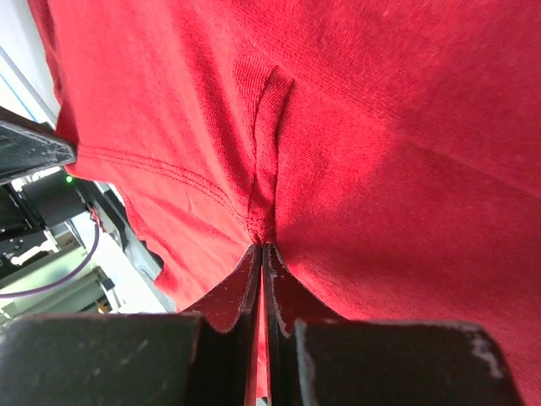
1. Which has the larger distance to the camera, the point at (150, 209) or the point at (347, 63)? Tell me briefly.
The farther one is the point at (150, 209).
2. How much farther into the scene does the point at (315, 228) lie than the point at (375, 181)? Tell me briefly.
Depth difference is 1.1 inches.
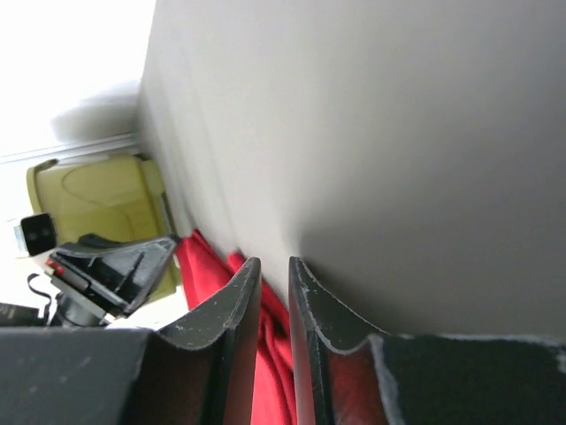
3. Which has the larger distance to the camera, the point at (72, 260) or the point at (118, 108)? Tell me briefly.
The farther one is the point at (118, 108).
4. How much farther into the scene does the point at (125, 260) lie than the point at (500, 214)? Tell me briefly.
Depth difference is 11.5 inches.
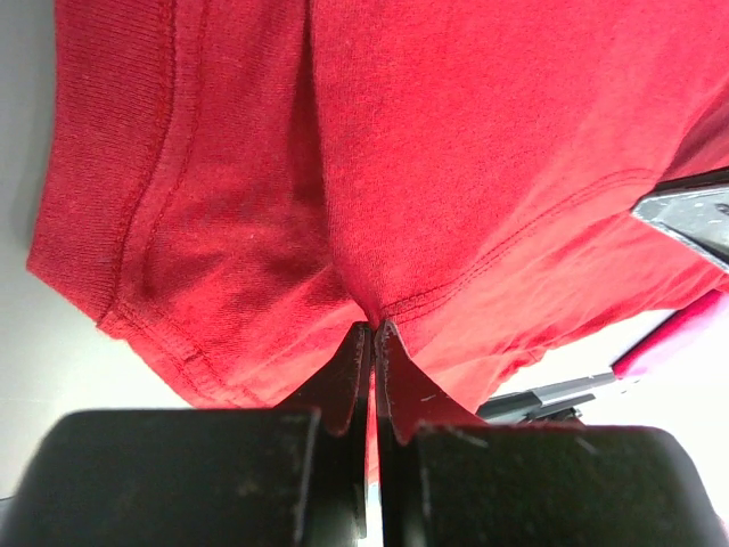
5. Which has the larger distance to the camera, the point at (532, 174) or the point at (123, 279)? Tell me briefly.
The farther one is the point at (532, 174).
